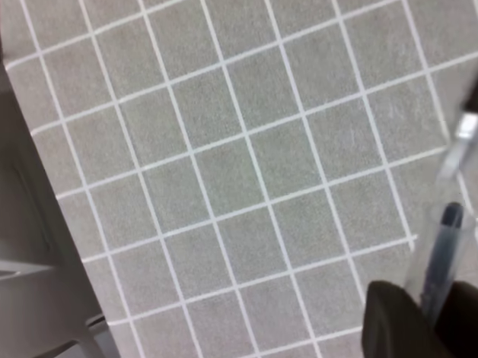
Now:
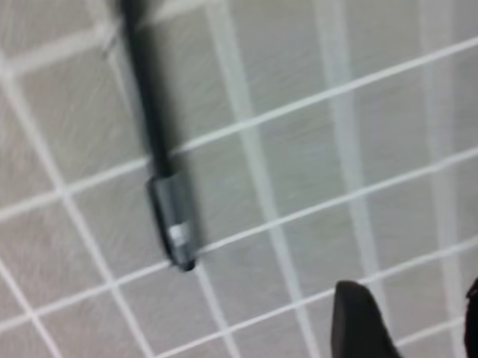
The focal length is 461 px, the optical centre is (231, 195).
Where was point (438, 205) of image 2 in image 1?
out of view
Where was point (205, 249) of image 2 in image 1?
out of view
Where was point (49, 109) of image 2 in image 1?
[454, 88]
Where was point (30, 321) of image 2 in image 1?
[406, 245]
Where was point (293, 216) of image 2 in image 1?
out of view
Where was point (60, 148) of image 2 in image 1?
[455, 114]
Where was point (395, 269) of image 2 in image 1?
out of view
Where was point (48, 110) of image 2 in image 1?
[453, 89]
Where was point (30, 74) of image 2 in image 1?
[448, 65]
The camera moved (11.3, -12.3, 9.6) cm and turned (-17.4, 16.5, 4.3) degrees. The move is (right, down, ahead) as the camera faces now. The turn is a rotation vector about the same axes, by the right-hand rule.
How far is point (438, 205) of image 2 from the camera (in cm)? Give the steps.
Match in image 1: out of view, so can't triangulate
Depth by eye ≈ 22.0 cm
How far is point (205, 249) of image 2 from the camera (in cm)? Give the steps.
Match in image 1: out of view, so can't triangulate
Depth by eye ≈ 21.1 cm
